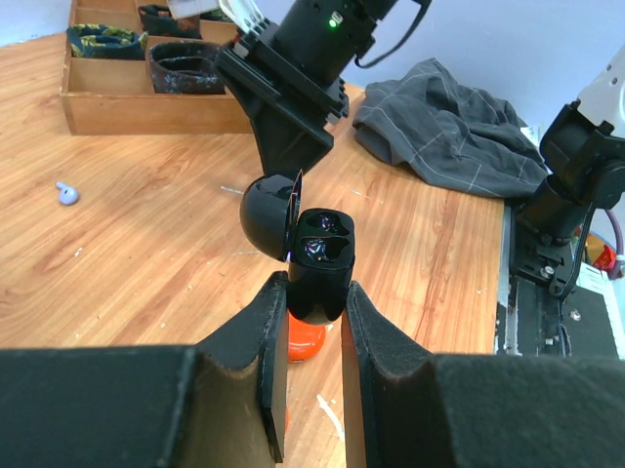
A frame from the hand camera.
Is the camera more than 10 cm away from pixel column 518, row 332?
Yes
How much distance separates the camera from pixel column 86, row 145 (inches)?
The depth is 16.2 in.
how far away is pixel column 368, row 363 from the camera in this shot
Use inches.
2.7 in.
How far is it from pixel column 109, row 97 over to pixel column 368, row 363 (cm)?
Roughly 44.2 cm in a straight line.
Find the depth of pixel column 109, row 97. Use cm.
Somewhere near 40.3 cm.
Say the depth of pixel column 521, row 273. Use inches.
Approximately 16.0 in.
